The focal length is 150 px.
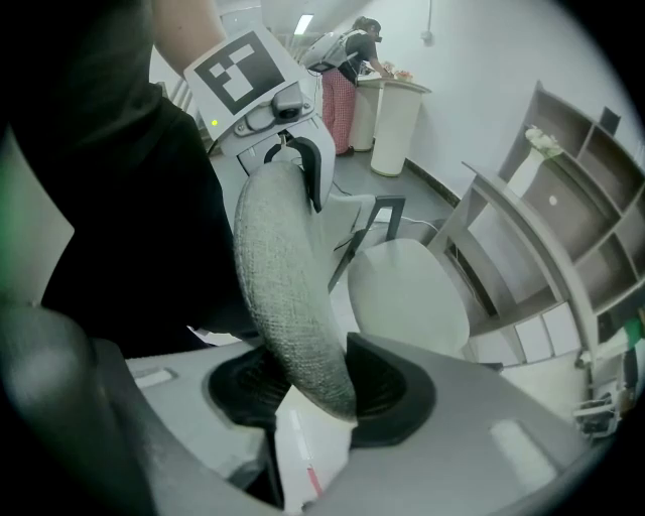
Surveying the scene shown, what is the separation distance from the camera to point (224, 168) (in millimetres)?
1391

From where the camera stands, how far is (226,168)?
54.61 inches

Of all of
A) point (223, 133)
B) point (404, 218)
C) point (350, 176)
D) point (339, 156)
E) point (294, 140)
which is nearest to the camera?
point (223, 133)

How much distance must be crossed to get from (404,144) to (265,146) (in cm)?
135.0

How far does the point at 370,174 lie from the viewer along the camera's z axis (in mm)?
1197

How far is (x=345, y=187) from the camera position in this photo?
1.066 meters

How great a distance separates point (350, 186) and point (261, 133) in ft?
3.497

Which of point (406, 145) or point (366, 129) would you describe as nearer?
point (406, 145)

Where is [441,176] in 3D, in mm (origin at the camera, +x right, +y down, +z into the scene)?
(1001, -684, 1002)

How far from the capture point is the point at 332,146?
15.8 centimetres

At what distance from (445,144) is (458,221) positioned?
28.54 inches

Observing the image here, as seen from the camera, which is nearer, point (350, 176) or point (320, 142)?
point (320, 142)

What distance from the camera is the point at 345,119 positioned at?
115.2 centimetres

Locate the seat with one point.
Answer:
[407, 293]

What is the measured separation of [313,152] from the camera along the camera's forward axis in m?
0.158

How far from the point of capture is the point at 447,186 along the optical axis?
976mm

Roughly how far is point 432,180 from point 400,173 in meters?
0.303

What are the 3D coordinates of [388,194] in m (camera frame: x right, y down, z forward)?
(0.484, -0.474, 1.033)
